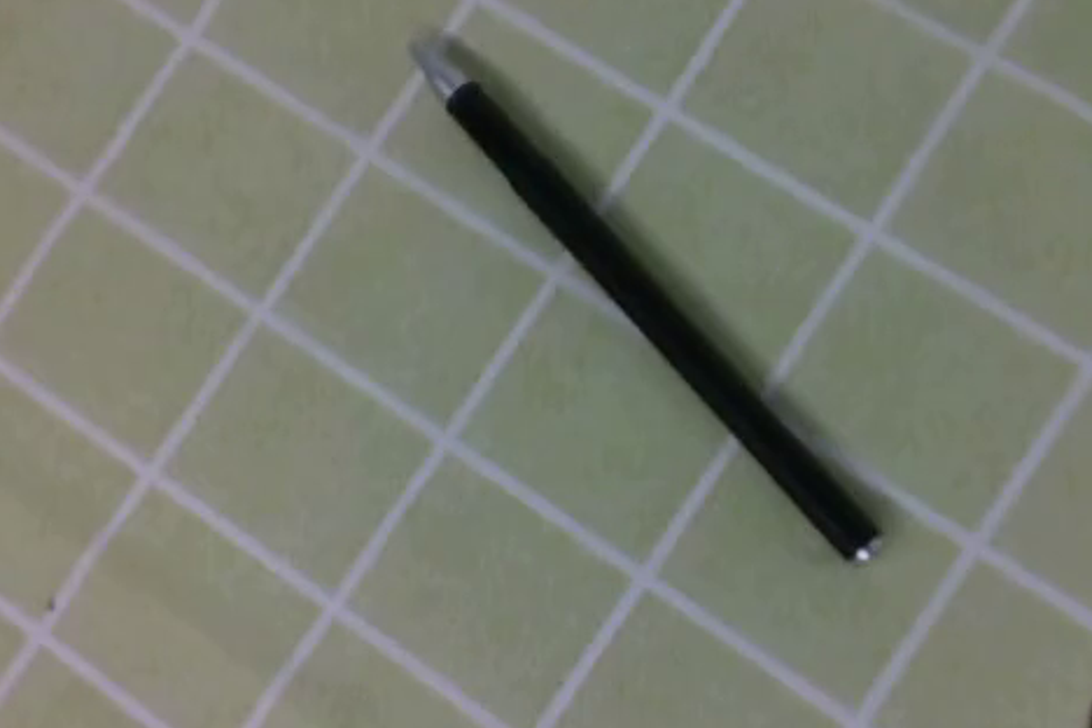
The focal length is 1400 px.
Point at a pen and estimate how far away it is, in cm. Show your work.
Location: (540, 183)
Opposite edges: (415, 41), (870, 555)
Span in the image = sqrt((870 - 415)^2 + (555 - 41)^2) = 686 px
True span: about 13.6 cm
Distance = focal length * true span / span in the image = 1400 * 13.6 / 686 = 27.8 cm
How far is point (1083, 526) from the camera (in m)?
0.256
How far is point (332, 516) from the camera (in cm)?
27.3
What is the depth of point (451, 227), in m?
0.278
